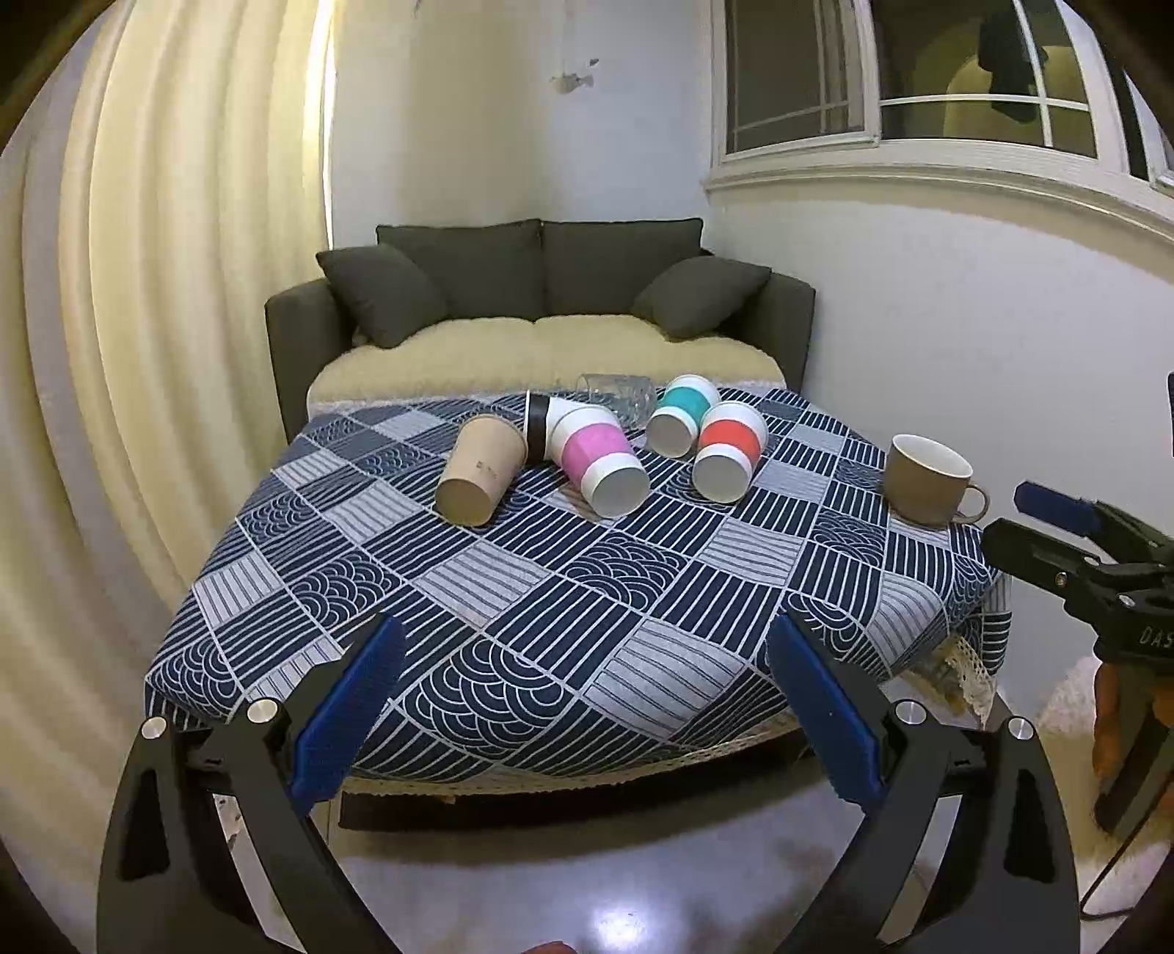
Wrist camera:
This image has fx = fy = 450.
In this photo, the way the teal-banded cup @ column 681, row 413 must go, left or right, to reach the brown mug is right.
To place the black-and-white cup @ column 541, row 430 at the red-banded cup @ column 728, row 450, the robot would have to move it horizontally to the right in the image.
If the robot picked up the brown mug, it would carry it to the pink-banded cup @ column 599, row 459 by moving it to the left in the frame.
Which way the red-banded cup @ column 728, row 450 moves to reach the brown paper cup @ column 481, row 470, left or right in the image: left.
